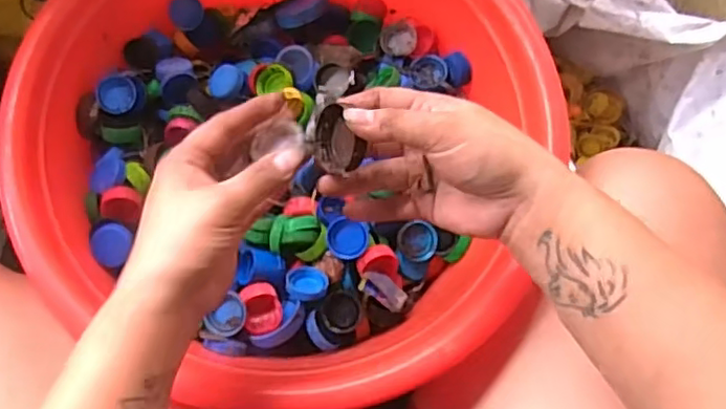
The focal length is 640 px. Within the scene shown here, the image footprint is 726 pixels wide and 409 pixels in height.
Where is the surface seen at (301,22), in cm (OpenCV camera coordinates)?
(-5.5, -16.0, 55.4)

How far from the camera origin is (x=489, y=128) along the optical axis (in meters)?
0.342

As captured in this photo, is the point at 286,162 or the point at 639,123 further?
the point at 639,123

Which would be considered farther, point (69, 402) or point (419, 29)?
point (419, 29)

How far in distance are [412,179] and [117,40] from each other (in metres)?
0.288

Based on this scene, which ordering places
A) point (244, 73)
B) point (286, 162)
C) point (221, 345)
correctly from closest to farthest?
point (286, 162) → point (221, 345) → point (244, 73)

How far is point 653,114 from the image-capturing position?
0.778m

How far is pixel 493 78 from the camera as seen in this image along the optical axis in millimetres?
519

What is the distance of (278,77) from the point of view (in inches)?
20.44

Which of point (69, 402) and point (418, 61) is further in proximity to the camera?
point (418, 61)

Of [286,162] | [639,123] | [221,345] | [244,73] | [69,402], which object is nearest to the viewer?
[69,402]

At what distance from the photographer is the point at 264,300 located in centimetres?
48.3

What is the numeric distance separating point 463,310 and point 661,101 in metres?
0.456

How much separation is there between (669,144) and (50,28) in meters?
0.599

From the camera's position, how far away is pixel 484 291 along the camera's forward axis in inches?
17.37

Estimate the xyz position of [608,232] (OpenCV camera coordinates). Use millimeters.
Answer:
(118, 13, 331)

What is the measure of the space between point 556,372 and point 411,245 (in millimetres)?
140

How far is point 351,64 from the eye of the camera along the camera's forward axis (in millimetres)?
536

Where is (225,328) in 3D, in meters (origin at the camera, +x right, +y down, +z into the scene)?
(-0.101, 0.090, 0.470)

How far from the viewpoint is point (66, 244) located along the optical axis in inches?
16.93

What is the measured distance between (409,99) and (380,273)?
165 millimetres

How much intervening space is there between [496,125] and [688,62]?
46.5 centimetres

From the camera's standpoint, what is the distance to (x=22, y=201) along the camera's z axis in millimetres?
414
